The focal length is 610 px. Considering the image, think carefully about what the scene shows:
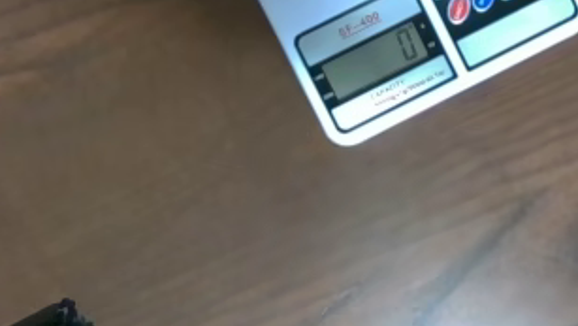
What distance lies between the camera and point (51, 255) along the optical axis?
1.115 feet

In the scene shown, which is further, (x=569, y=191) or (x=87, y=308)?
(x=87, y=308)

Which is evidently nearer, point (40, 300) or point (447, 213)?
point (447, 213)

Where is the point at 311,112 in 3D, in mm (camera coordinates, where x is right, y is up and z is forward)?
(13, 27, 327)

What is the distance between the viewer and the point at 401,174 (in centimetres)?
31.9

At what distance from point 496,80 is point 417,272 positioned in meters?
0.110

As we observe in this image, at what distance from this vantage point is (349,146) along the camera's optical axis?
12.73 inches

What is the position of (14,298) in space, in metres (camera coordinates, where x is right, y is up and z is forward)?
(-0.140, -0.070, 0.341)

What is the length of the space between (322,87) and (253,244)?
8.9cm

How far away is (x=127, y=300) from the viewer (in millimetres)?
334

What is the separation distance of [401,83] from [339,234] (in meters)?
0.085

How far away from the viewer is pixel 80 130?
0.342m

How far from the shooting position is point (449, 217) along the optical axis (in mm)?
315

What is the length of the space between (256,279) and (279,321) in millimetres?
24

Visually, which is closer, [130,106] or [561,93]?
[561,93]

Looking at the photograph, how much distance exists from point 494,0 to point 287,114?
12.3 centimetres

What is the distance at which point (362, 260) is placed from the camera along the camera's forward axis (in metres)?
0.320

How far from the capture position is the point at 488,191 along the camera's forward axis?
31.3cm

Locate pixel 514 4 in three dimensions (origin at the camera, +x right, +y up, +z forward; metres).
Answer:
(0.117, 0.082, 0.300)

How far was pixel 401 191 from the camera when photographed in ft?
1.047

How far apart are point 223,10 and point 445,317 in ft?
0.660
